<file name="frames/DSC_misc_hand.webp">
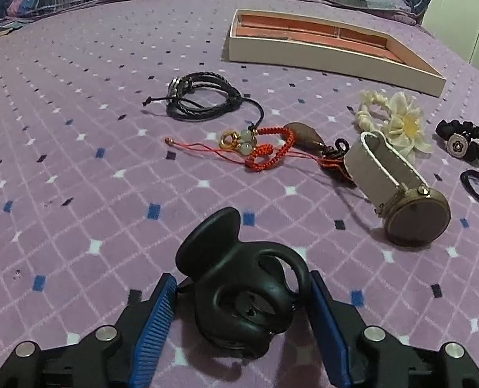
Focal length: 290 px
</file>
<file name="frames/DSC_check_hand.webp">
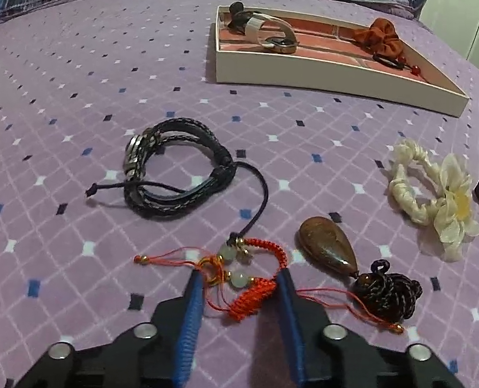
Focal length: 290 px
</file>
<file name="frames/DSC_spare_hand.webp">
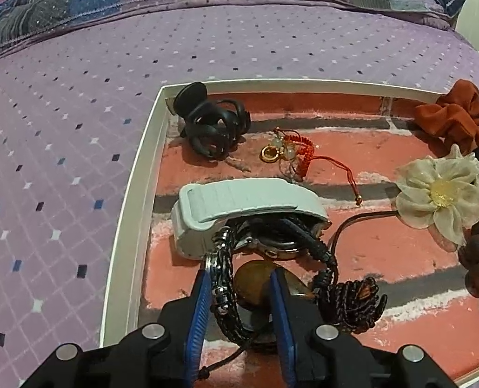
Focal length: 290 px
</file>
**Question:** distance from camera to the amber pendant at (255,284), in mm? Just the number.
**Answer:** 128

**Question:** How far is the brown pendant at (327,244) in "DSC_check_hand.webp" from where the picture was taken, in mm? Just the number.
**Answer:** 134

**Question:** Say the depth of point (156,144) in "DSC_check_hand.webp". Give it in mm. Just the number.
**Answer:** 178

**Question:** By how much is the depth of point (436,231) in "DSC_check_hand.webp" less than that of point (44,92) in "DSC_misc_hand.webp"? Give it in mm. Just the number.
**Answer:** 118

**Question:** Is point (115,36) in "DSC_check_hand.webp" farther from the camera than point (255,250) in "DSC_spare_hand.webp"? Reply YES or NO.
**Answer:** YES

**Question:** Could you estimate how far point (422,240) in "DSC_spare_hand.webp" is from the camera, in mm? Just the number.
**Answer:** 156

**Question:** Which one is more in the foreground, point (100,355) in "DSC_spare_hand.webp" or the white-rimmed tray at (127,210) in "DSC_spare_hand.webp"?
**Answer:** point (100,355) in "DSC_spare_hand.webp"

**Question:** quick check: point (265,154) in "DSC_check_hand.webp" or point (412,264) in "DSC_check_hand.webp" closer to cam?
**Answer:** point (412,264) in "DSC_check_hand.webp"

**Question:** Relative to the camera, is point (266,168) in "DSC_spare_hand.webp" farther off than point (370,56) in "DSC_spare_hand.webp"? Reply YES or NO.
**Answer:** NO

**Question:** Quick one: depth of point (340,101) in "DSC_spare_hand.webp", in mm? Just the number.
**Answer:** 241

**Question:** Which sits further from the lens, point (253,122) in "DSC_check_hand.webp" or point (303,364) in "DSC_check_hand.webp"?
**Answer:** point (253,122) in "DSC_check_hand.webp"

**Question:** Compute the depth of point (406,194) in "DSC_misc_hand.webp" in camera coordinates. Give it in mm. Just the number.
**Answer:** 138

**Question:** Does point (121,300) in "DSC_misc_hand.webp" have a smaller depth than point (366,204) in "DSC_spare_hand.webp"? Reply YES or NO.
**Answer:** YES

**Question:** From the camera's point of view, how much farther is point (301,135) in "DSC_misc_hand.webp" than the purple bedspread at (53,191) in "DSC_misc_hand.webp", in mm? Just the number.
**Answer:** 48

